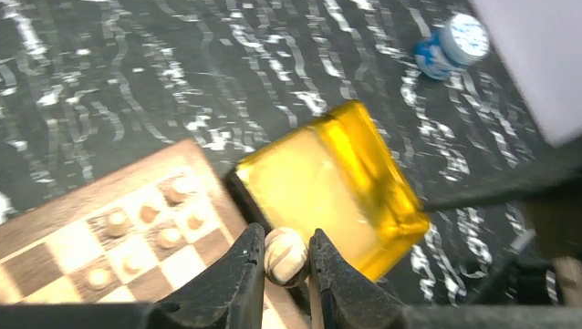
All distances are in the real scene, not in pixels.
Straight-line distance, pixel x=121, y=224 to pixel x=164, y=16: 22 cm.
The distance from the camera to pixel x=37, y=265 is 29 cm.
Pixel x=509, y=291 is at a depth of 52 cm.
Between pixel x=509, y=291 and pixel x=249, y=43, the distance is 47 cm.
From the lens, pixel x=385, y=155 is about 44 cm away.
